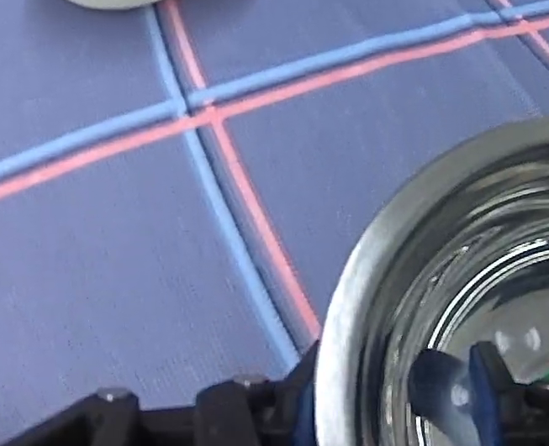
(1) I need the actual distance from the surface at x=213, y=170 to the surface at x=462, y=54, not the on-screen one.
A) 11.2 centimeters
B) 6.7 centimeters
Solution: A
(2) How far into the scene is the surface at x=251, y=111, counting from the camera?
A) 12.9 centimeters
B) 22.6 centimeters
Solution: B
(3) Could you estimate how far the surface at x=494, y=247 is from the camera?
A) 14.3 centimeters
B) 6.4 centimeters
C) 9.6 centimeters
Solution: A
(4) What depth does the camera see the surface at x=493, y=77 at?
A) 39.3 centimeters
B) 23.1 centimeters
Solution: B
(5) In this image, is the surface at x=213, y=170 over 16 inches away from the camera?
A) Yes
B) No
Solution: B
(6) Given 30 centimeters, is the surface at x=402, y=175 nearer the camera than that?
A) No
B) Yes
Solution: B
